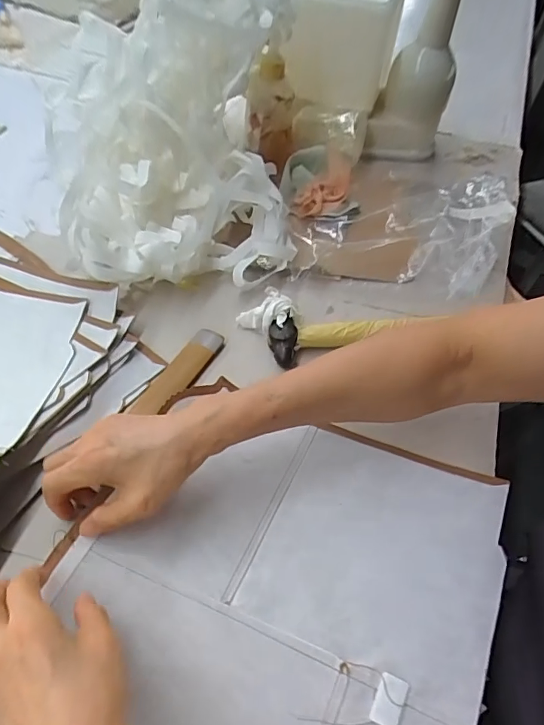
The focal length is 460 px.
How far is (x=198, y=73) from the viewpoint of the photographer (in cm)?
61.8

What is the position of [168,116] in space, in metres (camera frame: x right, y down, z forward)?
(-0.108, -0.240, 0.545)

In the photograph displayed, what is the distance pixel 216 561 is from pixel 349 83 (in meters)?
0.744

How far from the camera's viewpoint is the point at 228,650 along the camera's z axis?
0.285 metres

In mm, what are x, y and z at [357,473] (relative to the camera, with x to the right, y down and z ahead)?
(75, 102, 391)

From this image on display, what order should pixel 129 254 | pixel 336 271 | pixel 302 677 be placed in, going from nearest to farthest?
pixel 302 677 < pixel 129 254 < pixel 336 271

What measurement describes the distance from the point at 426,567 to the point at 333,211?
0.453 metres

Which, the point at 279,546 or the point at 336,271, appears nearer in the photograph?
the point at 279,546

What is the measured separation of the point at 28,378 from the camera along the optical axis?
16.26 inches

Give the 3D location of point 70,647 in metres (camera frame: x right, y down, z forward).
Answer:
(-0.109, 0.154, 0.214)

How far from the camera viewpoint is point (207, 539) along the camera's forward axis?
345 mm

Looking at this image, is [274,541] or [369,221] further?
[369,221]

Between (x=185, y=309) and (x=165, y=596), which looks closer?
(x=165, y=596)

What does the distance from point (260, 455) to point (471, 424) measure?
0.201 metres

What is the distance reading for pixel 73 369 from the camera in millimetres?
426

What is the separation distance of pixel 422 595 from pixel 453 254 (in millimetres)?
398

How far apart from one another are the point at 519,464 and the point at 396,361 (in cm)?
38.9

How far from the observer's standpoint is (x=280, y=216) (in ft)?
1.901

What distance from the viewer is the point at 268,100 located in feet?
2.144

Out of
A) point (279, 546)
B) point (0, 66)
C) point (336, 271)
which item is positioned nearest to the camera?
point (279, 546)

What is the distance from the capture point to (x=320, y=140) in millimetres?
730

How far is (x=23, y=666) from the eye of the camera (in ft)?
0.655

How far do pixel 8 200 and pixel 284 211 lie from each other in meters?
0.356
